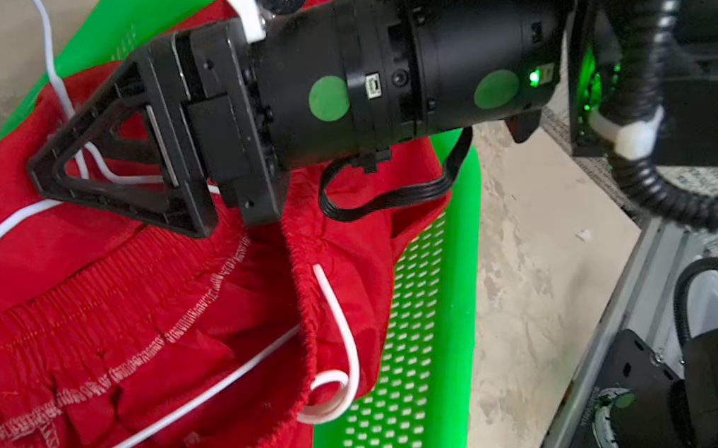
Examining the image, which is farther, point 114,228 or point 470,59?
point 114,228

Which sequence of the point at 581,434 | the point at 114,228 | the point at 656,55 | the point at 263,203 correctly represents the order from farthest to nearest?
the point at 581,434
the point at 114,228
the point at 263,203
the point at 656,55

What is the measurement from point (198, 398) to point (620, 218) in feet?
1.67

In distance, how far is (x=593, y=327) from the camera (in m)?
0.47

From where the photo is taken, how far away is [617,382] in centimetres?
43.3

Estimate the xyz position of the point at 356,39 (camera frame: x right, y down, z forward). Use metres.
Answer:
(-0.003, -0.058, 0.167)

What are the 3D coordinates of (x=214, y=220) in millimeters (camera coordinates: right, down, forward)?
(-59, -1, 183)

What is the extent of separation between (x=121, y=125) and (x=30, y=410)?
0.12 metres

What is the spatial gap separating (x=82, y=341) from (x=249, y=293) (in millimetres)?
86

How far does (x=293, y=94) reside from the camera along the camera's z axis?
16.8 centimetres

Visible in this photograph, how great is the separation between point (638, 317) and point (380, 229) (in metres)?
0.34

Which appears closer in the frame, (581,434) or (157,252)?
(157,252)

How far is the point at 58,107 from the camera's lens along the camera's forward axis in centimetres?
20.3

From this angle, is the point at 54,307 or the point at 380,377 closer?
the point at 54,307

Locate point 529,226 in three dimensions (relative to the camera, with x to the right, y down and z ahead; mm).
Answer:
(157, 4, 488)

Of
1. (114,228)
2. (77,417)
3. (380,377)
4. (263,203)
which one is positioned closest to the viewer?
(263,203)

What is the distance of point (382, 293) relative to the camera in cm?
28.5

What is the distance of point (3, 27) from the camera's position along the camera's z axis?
30.2cm

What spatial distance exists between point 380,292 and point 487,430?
6.05 inches

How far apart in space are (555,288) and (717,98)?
33.8 cm

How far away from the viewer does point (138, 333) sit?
215 mm

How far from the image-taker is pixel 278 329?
0.24 meters

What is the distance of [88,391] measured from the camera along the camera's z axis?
7.70 inches
